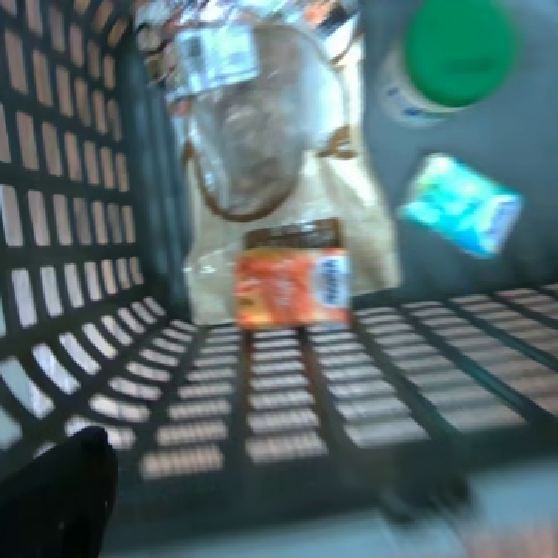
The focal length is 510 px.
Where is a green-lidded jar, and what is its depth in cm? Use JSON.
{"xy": [448, 64], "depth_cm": 29.8}
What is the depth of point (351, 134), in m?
0.362
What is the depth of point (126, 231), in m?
0.340
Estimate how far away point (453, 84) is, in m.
0.299
